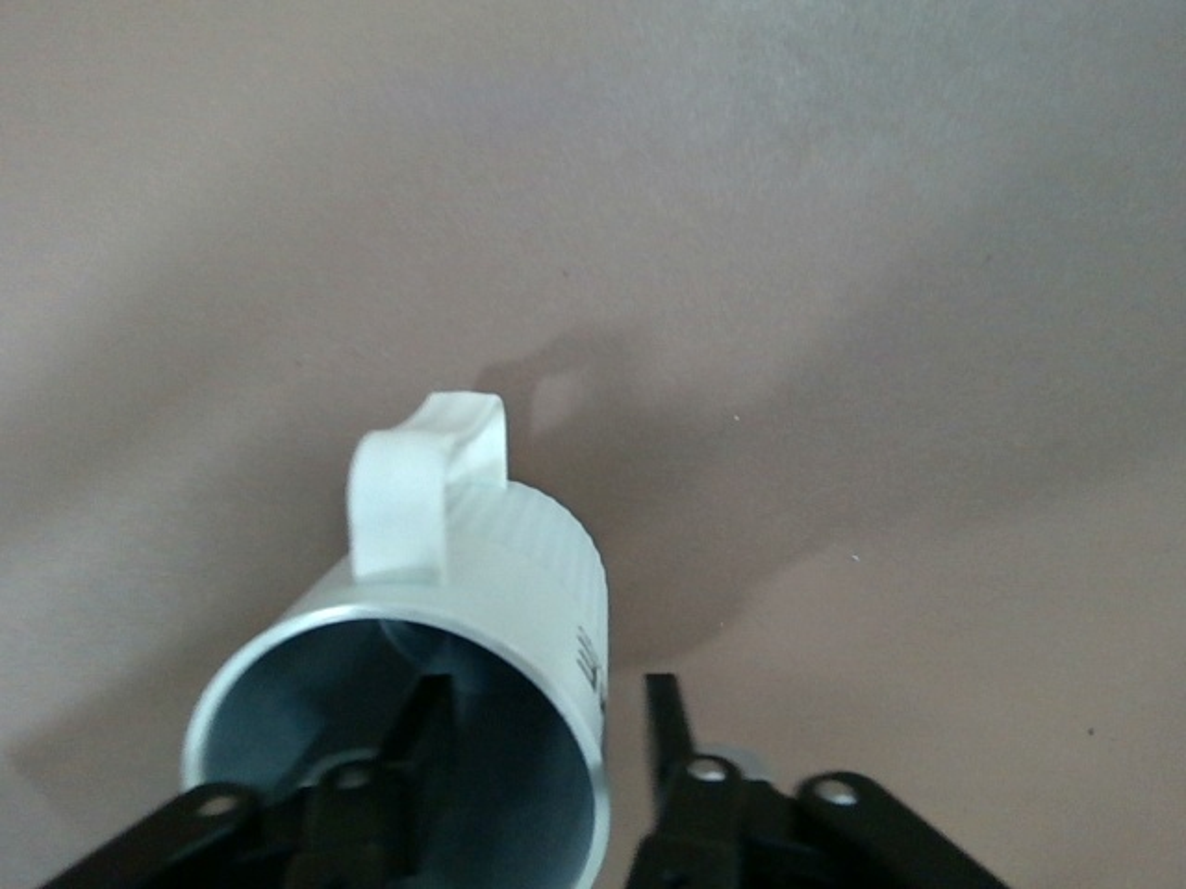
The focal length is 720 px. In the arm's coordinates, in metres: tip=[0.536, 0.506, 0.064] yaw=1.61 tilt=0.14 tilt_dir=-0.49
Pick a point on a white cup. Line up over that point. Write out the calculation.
White cup: at (471, 578)
Where the gripper would land: (577, 581)
Error right in the image ≈ -0.014 m
Error up in the image ≈ 0.037 m
Image right, in the arm's axes = (cos(yaw), sin(yaw)) = (cos(1.61), sin(1.61)) = (-0.039, 0.999)
Image up, in the arm's axes = (-sin(yaw), cos(yaw)) = (-0.999, -0.039)
Move = error right * image right + error up * image up = -0.014 * (-0.039, 0.999) + 0.037 * (-0.999, -0.039) = (-0.036, -0.015) m
New position = tip + move = (0.536, 0.506) + (-0.036, -0.015) = (0.500, 0.491) m
Distance to move = sqrt((-0.036)^2 + (-0.015)^2) = 0.039 m
Lined up to begin with (within 0.02 m)? 0.039 >= 0.02, so no
